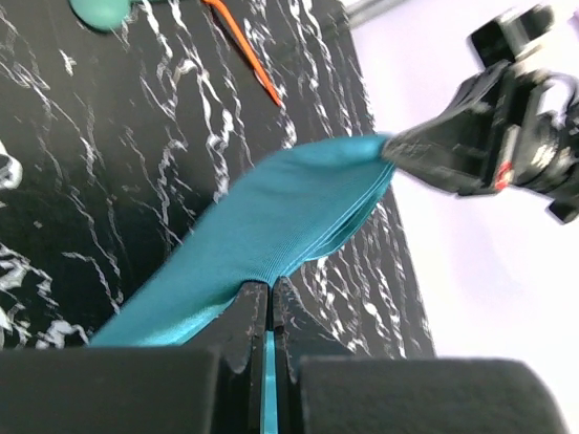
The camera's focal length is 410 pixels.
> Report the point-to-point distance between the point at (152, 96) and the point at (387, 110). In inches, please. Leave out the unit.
19.3
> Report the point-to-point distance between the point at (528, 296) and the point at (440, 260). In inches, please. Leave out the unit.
5.8
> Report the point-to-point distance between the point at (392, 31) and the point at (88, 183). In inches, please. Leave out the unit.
23.4
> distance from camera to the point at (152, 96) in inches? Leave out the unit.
14.0
